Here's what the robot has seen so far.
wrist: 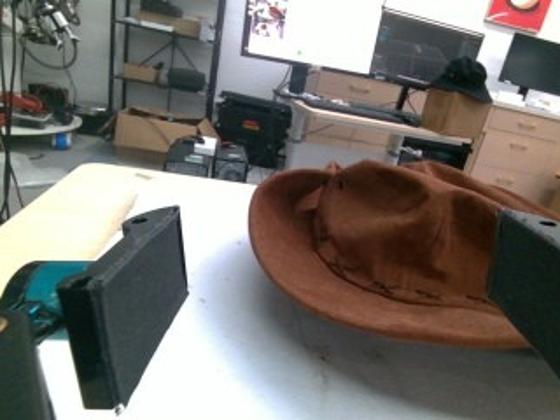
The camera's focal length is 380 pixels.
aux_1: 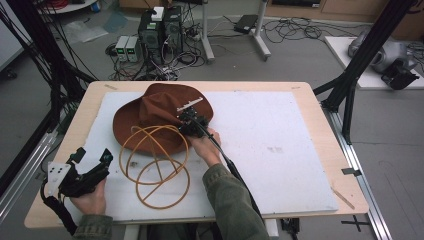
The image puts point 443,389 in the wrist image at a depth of 0.22 m.
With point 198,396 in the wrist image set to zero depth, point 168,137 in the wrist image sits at 2.46 m.
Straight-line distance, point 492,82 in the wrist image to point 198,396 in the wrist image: 3.85 m.
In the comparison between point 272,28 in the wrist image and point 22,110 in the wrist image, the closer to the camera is point 272,28 in the wrist image.
